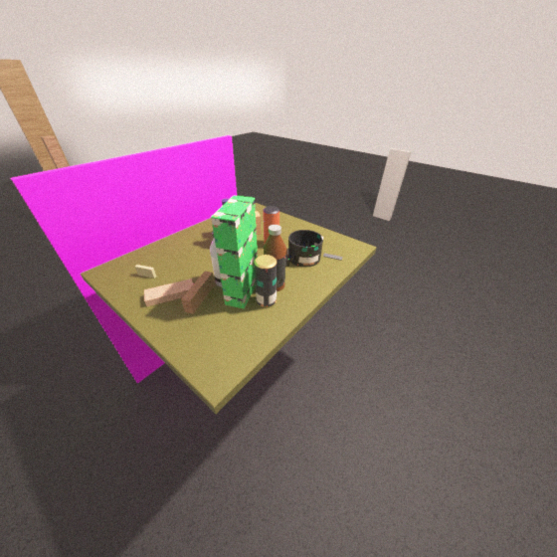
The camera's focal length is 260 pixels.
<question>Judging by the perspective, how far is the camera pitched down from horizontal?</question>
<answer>roughly 39°</answer>
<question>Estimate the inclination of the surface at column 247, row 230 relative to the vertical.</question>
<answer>roughly 0°</answer>
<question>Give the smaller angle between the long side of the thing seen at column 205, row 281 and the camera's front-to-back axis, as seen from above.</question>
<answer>roughly 15°</answer>
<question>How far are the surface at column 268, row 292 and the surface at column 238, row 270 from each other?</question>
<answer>roughly 3.9 inches</answer>
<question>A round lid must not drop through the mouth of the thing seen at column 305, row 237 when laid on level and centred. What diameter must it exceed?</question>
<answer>roughly 4.0 inches</answer>
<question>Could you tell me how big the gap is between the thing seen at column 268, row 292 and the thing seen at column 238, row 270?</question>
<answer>roughly 0.8 inches</answer>
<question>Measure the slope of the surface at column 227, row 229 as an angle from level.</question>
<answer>roughly 90°</answer>
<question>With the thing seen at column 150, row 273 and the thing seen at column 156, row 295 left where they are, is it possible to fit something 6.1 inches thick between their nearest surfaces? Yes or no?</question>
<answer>no</answer>
